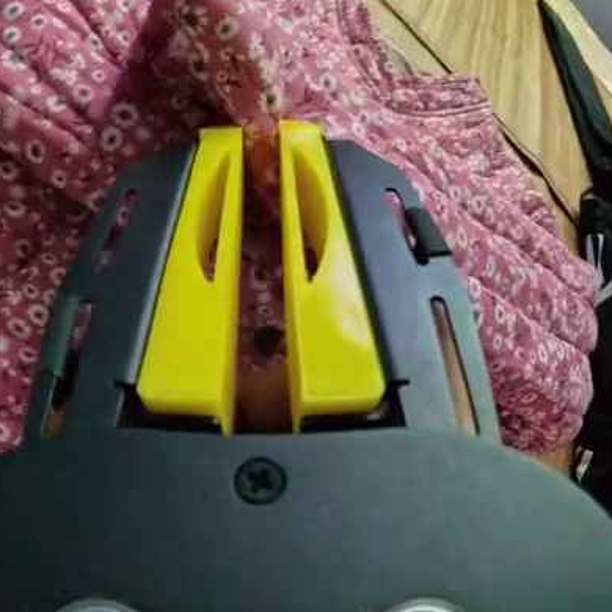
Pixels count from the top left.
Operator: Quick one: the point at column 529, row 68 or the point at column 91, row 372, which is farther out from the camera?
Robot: the point at column 529, row 68
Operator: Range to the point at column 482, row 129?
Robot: 0.375 m
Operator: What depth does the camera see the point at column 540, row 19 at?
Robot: 0.675 m
